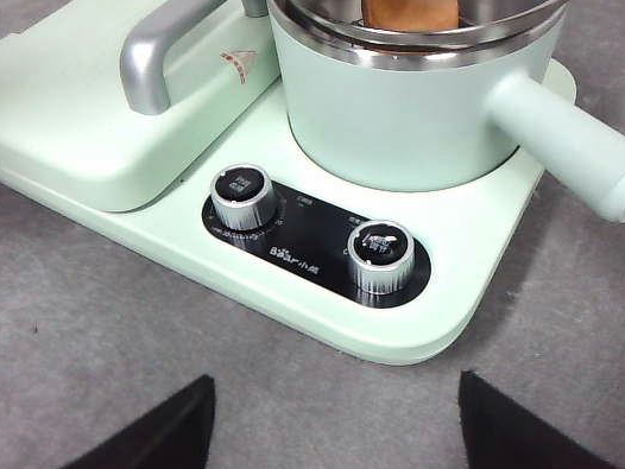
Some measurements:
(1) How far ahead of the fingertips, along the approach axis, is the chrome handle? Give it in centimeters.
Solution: 20.9
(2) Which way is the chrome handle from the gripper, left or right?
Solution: left
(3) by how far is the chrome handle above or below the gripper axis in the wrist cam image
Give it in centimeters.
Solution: 8.1 up
